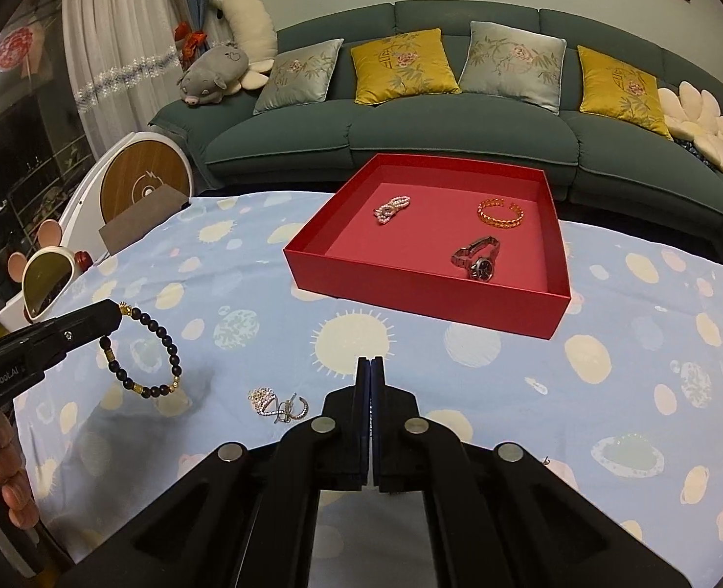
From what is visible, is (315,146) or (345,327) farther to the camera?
(315,146)

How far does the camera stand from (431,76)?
3.011 feet

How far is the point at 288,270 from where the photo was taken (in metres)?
0.320

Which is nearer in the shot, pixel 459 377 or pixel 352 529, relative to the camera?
pixel 352 529

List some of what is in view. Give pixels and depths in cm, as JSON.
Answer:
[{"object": "tray", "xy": [419, 295], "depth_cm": 23.2}]

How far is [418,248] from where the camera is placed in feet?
1.028

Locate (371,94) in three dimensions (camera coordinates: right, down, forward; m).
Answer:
(0.034, -0.780, 0.994)

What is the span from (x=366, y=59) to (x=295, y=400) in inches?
52.05

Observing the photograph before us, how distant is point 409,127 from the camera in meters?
0.779

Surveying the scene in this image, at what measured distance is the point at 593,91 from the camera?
2.248ft

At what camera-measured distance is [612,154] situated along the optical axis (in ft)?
1.822

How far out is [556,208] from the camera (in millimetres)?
836

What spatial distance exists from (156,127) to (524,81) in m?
1.643

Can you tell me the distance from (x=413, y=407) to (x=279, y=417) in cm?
14.6

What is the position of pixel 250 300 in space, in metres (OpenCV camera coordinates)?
(-0.115, 0.007, 0.296)

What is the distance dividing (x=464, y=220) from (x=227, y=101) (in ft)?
4.527

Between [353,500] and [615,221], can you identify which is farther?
[615,221]

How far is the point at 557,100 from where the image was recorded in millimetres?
778
